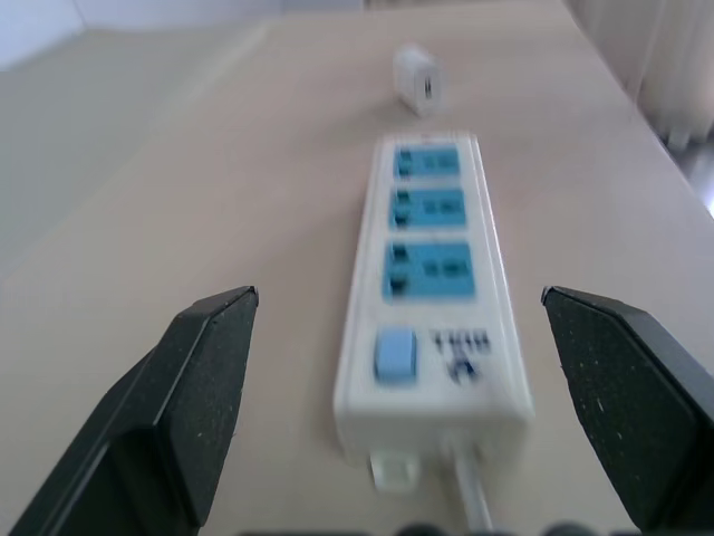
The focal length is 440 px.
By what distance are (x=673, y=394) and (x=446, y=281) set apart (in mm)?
88

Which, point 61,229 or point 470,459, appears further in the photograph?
point 61,229

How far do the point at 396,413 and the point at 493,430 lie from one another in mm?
26

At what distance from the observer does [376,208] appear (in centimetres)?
18.5

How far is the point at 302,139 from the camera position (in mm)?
313

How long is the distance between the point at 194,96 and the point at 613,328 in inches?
16.84

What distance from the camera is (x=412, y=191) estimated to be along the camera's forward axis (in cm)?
19.1

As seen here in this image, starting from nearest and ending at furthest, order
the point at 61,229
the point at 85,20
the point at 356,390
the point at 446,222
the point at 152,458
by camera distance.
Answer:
1. the point at 152,458
2. the point at 356,390
3. the point at 446,222
4. the point at 61,229
5. the point at 85,20

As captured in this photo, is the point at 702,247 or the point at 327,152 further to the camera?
the point at 327,152

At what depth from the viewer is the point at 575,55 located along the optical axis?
37.7cm

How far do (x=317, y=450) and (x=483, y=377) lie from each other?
2.29 inches

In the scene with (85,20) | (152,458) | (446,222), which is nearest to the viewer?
(152,458)

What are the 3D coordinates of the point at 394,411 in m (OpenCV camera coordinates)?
(0.010, 0.038, 0.116)

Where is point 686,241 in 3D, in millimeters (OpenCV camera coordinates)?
(146, -12, 193)

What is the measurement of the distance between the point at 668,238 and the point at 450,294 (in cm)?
12.5

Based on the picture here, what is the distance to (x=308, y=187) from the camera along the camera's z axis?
26.1cm

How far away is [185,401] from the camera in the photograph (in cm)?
6.5

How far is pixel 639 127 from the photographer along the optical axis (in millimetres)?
272

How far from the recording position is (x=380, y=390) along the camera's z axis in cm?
12.0

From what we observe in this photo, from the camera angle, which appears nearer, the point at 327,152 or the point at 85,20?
the point at 327,152

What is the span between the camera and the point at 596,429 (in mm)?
82

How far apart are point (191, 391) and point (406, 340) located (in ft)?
0.241

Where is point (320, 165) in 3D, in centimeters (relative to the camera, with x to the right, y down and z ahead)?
(-2.3, -6.6, 28.0)
